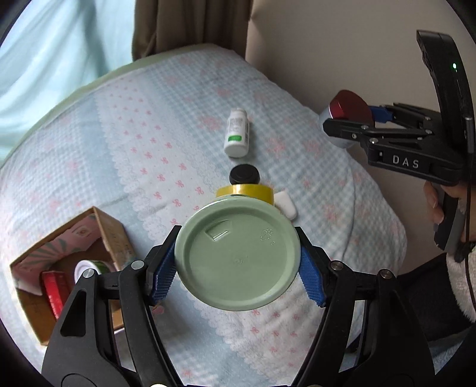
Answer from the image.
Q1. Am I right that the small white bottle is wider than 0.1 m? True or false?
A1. False

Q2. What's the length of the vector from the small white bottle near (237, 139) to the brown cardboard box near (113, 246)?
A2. Best guess: 0.283 m.

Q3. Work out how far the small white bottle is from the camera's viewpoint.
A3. That's 0.347 m.

